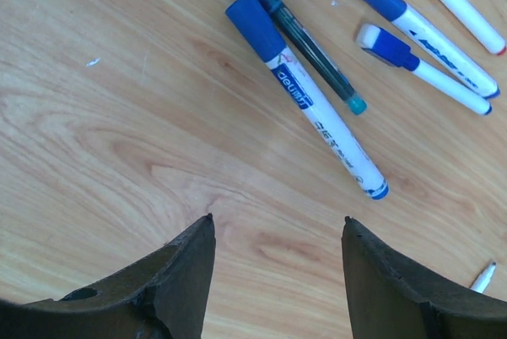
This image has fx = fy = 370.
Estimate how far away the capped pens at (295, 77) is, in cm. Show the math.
Real size ≈ 14.1 cm
Endpoints: (236, 0), (386, 194)
Apparent size = √((386 - 236)² + (194 - 0)²) = 245 px
Distance from the camera = focal length · real size / apparent size = 370 · 14.1 / 245 = 21.3 cm
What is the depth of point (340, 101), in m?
0.217
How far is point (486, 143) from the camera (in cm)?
26.2
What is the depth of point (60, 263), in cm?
20.2
